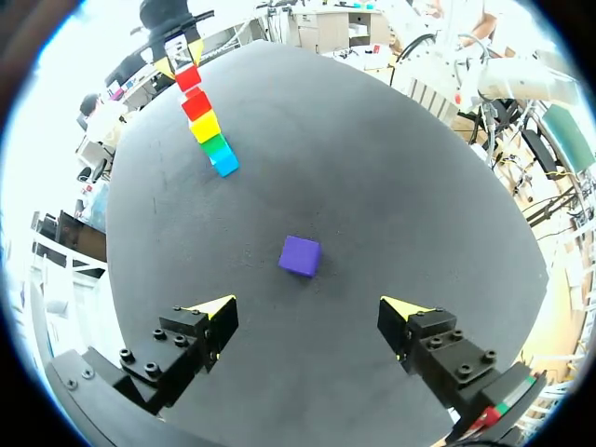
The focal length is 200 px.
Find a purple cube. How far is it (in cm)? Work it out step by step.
Position in the image: (300, 254)
Opposite edges: (282, 250), (319, 261)
Span in pixels = √((319 − 282)² + (261 − 250)²) = 39 px
True span ≈ 3.4 cm
Depth = focal length × true span / span in pixels = 200 × 3.4 / 39 = 17.4 cm
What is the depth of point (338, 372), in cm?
15.6
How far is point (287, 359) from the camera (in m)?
0.165
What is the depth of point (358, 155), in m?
0.240
